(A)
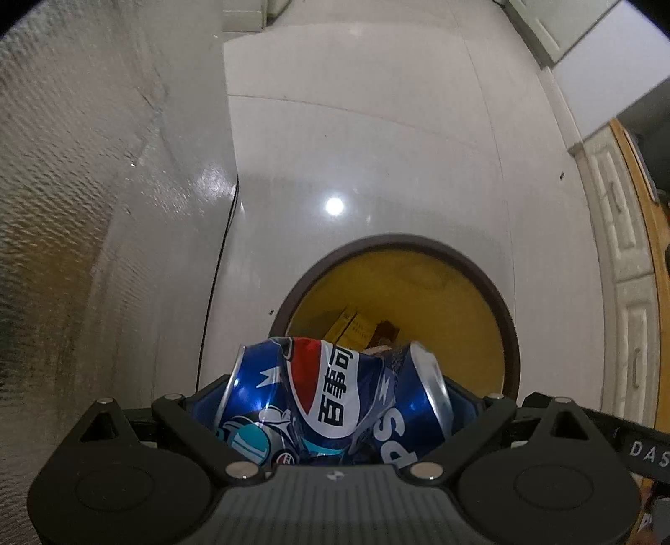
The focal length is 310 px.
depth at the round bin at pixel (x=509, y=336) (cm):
28.2
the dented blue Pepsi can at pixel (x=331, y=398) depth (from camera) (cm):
11.3
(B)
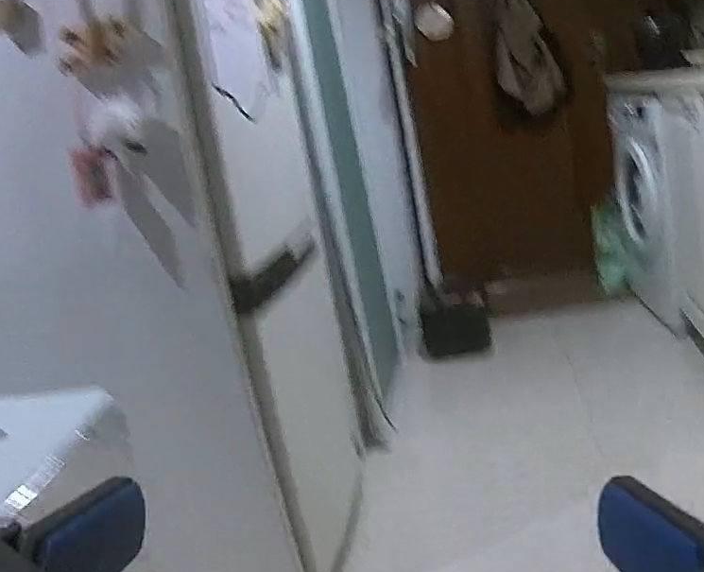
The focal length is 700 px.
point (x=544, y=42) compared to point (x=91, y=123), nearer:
point (x=91, y=123)
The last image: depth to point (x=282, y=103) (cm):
147.8
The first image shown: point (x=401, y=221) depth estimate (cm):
57.0
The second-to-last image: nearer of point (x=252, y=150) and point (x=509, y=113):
point (x=252, y=150)
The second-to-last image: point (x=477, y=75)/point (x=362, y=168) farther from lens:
point (x=477, y=75)
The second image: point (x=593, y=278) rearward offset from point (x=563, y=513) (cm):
157.5
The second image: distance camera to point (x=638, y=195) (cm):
243.8
